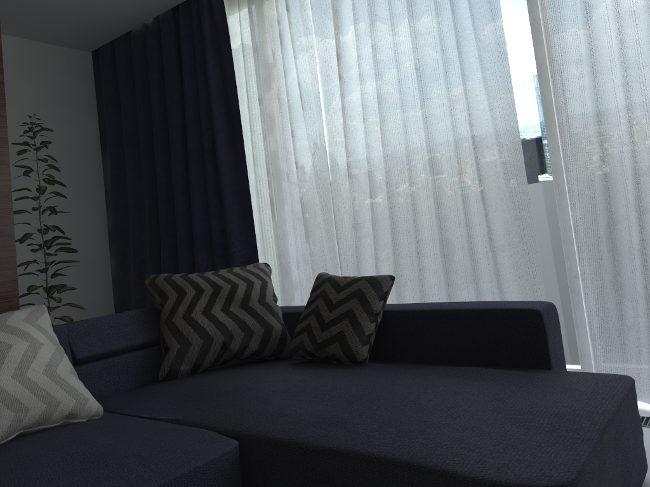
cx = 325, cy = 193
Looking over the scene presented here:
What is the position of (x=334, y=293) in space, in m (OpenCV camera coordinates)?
(0.04, 0.41, 2.32)

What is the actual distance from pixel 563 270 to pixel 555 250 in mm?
99

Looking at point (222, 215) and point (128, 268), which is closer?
point (222, 215)

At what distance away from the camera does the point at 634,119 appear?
225 centimetres

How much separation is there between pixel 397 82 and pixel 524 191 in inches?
35.0

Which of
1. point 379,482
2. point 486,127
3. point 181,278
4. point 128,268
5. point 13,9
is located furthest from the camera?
point 128,268

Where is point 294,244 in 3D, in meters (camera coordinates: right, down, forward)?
(-0.18, 0.31, 3.39)

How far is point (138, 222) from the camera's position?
4245 millimetres

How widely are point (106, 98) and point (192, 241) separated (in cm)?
145

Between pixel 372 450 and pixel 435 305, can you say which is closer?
pixel 372 450

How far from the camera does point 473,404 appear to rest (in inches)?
60.4

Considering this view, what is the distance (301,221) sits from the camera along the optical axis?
3.40m

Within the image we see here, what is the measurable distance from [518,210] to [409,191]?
574 mm

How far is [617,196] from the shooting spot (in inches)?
90.0

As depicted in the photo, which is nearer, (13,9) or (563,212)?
(563,212)

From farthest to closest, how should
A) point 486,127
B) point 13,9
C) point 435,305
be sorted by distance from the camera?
point 13,9, point 486,127, point 435,305

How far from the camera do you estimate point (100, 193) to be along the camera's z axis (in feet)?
14.8

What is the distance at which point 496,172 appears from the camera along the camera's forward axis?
8.80ft

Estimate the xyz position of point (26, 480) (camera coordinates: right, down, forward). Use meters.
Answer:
(-0.71, 0.69, 1.34)

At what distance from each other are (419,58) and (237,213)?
1.54 m

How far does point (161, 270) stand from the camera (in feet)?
13.6

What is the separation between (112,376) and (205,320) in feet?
1.36

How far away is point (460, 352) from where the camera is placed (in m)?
2.07
